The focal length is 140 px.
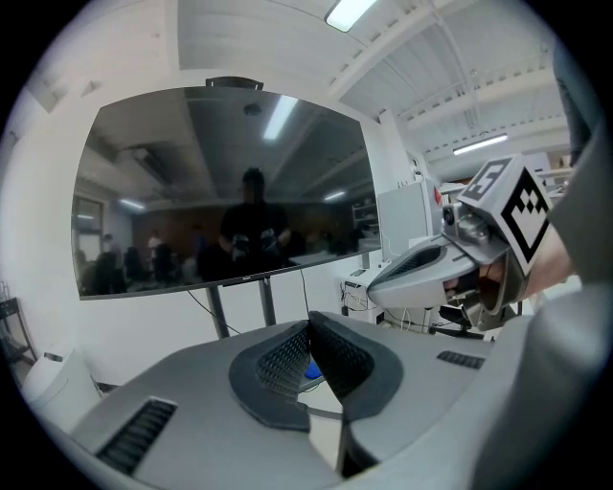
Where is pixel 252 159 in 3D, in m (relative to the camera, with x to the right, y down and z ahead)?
(-0.164, -0.250, 0.381)

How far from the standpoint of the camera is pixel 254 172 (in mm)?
387

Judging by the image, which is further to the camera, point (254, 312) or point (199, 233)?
point (254, 312)

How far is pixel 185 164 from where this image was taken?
29.3 centimetres

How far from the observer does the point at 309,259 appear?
1.575 feet

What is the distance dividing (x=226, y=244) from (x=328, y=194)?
0.374 metres

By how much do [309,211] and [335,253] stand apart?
0.586 feet

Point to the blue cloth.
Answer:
(312, 369)

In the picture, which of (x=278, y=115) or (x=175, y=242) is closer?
(x=175, y=242)

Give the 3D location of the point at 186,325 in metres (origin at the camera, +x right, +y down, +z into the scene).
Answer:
(-0.691, 0.476, 0.612)

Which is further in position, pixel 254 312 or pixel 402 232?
pixel 402 232

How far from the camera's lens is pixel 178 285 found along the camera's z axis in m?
0.303

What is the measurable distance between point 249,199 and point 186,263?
24.7cm

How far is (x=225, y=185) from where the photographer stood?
353 mm

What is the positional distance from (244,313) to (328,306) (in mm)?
618

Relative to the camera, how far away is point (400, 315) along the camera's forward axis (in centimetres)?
129.1

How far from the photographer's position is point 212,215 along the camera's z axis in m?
0.342

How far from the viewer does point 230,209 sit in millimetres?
363
